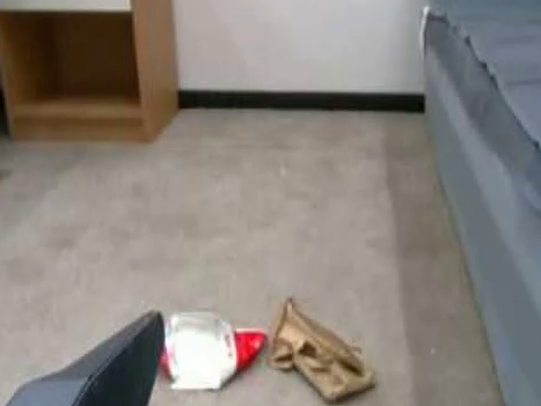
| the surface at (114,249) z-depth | 1.15 m. |
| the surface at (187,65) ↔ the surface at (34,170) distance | 0.60 m. |
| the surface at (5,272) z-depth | 1.09 m. |
